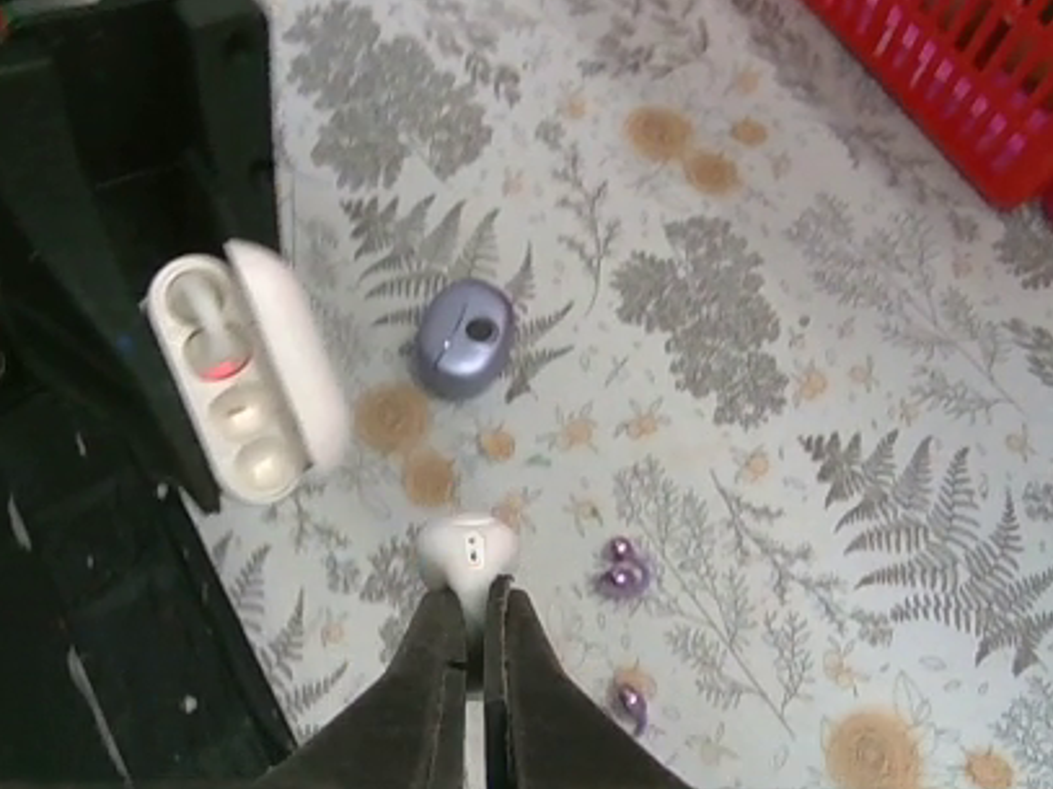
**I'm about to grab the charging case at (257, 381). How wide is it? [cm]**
3.9

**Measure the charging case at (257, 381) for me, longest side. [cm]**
6.2

